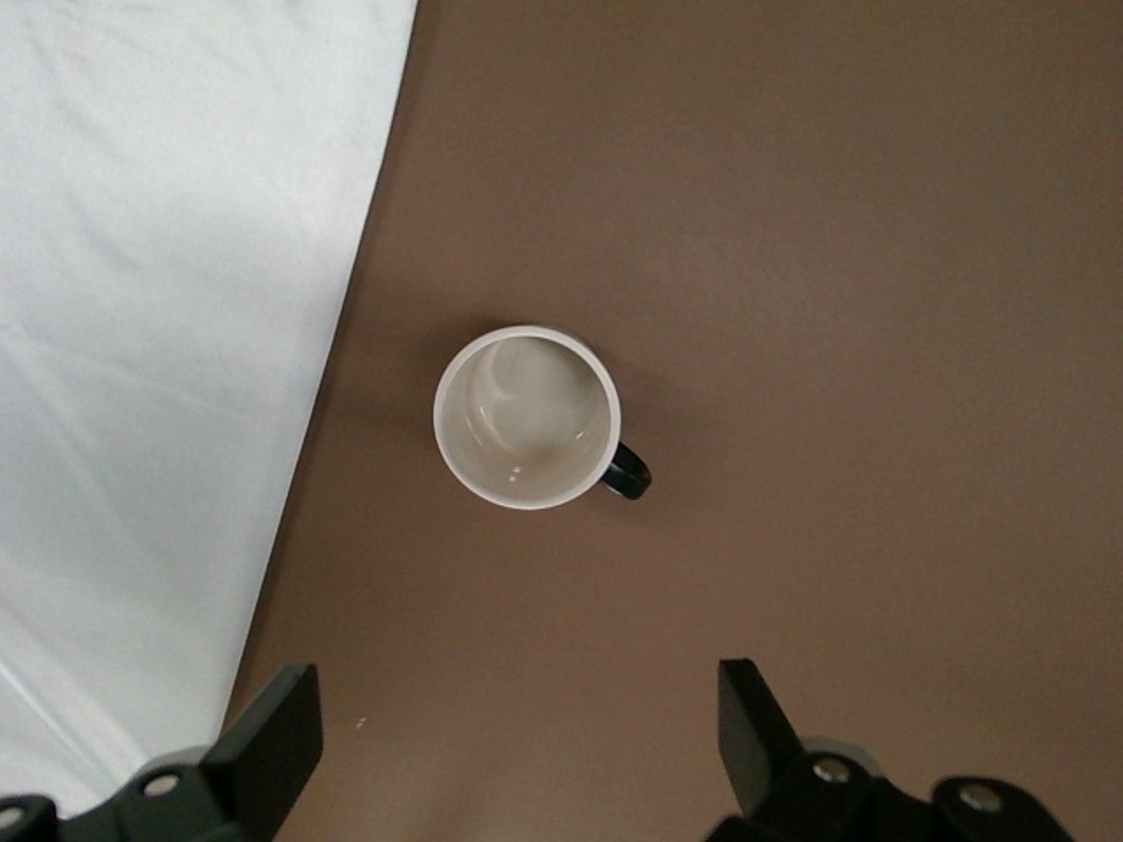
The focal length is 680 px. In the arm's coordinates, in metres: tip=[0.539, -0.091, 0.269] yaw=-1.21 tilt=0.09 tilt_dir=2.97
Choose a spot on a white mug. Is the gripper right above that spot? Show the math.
White mug: at (527, 418)
Where the gripper would land: (563, 437)
Error right in the image ≈ -0.022 m
Error up in the image ≈ 0.013 m
Image right, in the arm's axes = (cos(yaw), sin(yaw)) = (cos(-1.21), sin(-1.21)) = (0.353, -0.936)
Image up, in the arm's axes = (-sin(yaw), cos(yaw)) = (0.936, 0.353)
Move = error right · image right + error up · image up = -0.022 · (0.353, -0.936) + 0.013 · (0.936, 0.353) = (0.004, 0.025) m
Target = tip + move = (0.539, -0.091) + (0.004, 0.025) = (0.543, -0.066) m
Length of the move = √(0.004² + 0.025²) = 0.025 m
Lined up (within 0.02 m)? 0.025 ≥ 0.02, so no
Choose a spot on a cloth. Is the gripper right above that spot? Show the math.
Cloth: at (158, 351)
Where the gripper would land: (563, 437)
Error right in the image ≈ -0.254 m
Error up in the image ≈ 0.056 m
Image right, in the arm's axes = (cos(yaw), sin(yaw)) = (cos(-1.21), sin(-1.21)) = (0.353, -0.936)
Image up, in the arm's axes = (-sin(yaw), cos(yaw)) = (0.936, 0.353)
Move = error right · image right + error up · image up = -0.254 · (0.353, -0.936) + 0.056 · (0.936, 0.353) = (-0.037, 0.258) m
Target = tip + move = (0.539, -0.091) + (-0.037, 0.258) = (0.502, 0.167) m
Length of the move = √((-0.037)² + 0.258²) = 0.261 m
Lined up (within 0.02 m)? 0.261 ≥ 0.02, so no
